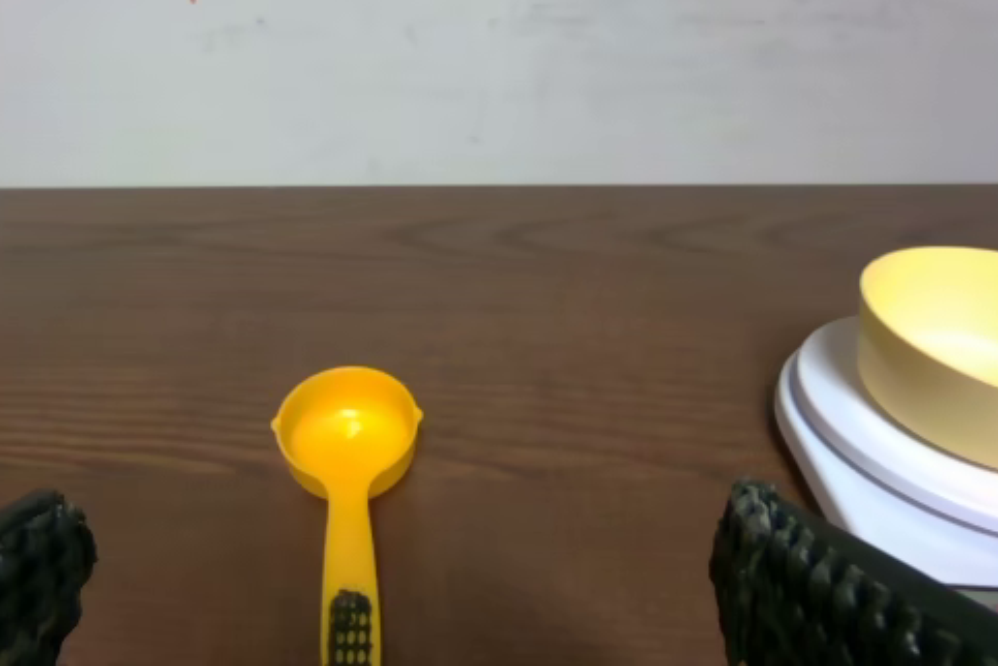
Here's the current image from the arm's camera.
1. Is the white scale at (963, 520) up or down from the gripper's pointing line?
down
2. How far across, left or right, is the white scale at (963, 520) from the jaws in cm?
right: 21.2cm
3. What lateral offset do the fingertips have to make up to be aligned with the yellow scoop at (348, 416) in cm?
left: 2.9cm
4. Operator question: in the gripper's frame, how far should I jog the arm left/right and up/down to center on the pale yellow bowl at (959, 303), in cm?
right: 26.6cm, down: 7.2cm
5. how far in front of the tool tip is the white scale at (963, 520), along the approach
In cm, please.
11.9cm
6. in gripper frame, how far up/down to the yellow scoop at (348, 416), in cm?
down: 13.1cm
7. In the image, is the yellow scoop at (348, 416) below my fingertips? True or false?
false
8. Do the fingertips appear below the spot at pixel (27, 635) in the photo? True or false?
false
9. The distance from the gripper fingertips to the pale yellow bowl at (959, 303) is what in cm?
34.9cm
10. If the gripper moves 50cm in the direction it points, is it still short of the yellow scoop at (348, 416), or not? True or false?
false
